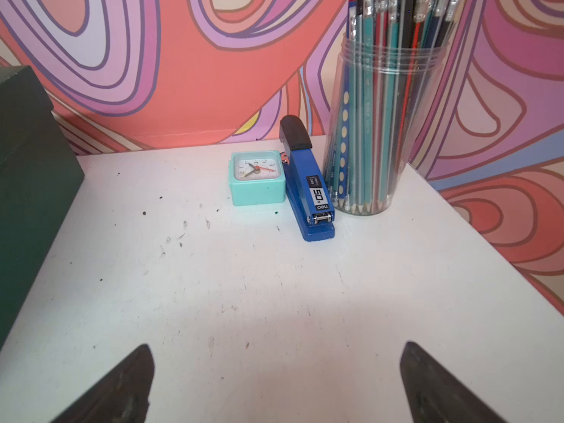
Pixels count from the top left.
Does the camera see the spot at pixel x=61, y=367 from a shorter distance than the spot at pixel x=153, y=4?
yes
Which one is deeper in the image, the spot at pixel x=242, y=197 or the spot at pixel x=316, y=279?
the spot at pixel x=242, y=197
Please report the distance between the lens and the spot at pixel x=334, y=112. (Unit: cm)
25.3 cm
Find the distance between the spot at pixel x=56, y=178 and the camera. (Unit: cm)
25.4 cm
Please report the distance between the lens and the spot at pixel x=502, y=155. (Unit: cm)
28.2 cm
